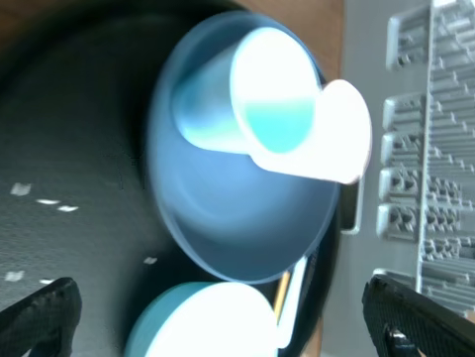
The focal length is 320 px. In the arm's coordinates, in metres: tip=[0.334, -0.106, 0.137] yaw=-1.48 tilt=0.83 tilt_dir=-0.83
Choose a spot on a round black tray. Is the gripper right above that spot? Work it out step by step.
Round black tray: pixel (46, 129)
Going straight down, the gripper lands at: (74, 231)
Offset right in the image ≈ -0.017 m
Offset up in the image ≈ 0.062 m
Image right, in the arm's axes = (cos(yaw), sin(yaw)) = (cos(-1.48), sin(-1.48)) = (0.091, -0.996)
Image up, in the arm's axes = (-sin(yaw), cos(yaw)) = (0.996, 0.091)
Move = offset right · image right + offset up · image up = -0.017 · (0.091, -0.996) + 0.062 · (0.996, 0.091) = (0.060, 0.023) m
New position = tip + move = (0.334, -0.106) + (0.060, 0.023) = (0.394, -0.083) m
Length of the move = √(0.060² + 0.023²) = 0.064 m
Lined up (within 0.02 m)? 0.064 ≥ 0.02, so no
